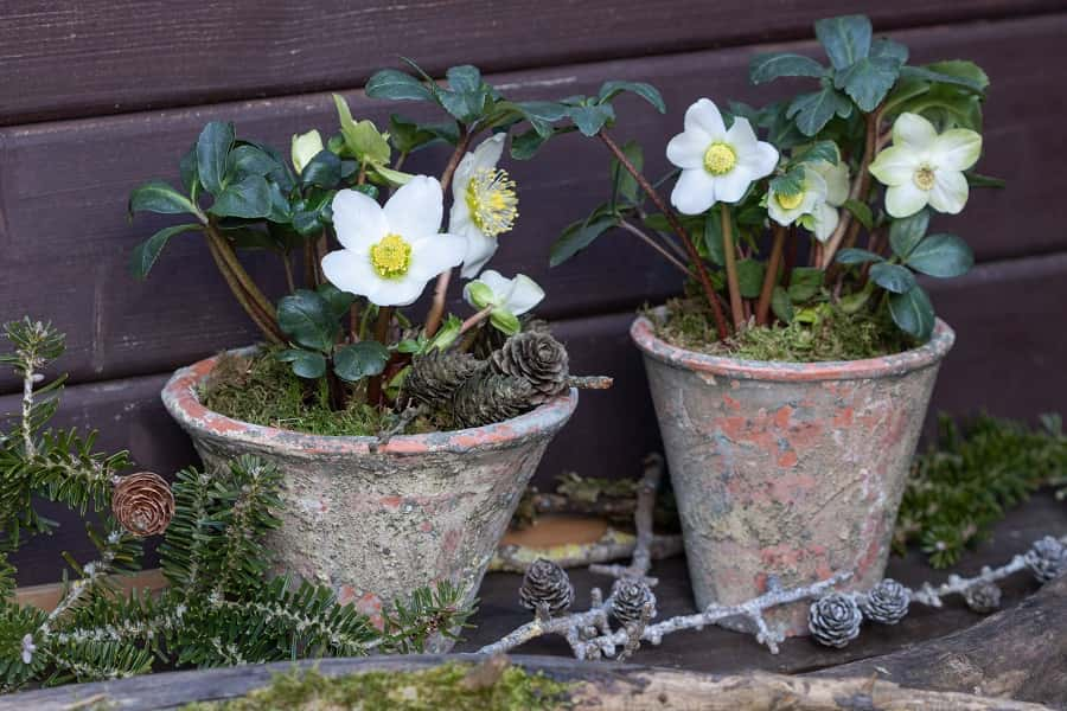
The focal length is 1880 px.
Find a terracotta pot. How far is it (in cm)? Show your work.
Pixel: (383, 497)
Opposite edges: (205, 465), (511, 511)
Apparent span = sqrt((511 - 205)^2 + (511 - 465)^2) = 309 px
Physical span ≈ 13.6 cm
Depth = focal length * physical span / apparent span = 1880 * 13.6 / 309 = 82.7 cm
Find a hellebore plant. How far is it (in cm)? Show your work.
Pixel: (364, 229)
Opposite edges: (133, 271), (599, 108)
Apparent span = sqrt((599 - 133)^2 + (271 - 108)^2) = 494 px
Physical span ≈ 22.4 cm
Depth = focal length * physical span / apparent span = 1880 * 22.4 / 494 = 85.2 cm
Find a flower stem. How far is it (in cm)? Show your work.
Pixel: (677, 231)
Opposite edges: (601, 129), (727, 335)
Apparent span = sqrt((727 - 601)^2 + (335 - 129)^2) = 241 px
Physical span ≈ 11.8 cm
Depth = focal length * physical span / apparent span = 1880 * 11.8 / 241 = 92.0 cm
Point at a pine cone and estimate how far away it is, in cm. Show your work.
Pixel: (491, 399)
Opposite edges: (452, 408), (534, 391)
Apparent span = sqrt((534 - 452)^2 + (408 - 391)^2) = 84 px
Physical span ≈ 3.7 cm
Depth = focal length * physical span / apparent span = 1880 * 3.7 / 84 = 82.8 cm
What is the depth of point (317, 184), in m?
0.853
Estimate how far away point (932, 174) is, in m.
0.919
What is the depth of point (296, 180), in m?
0.868
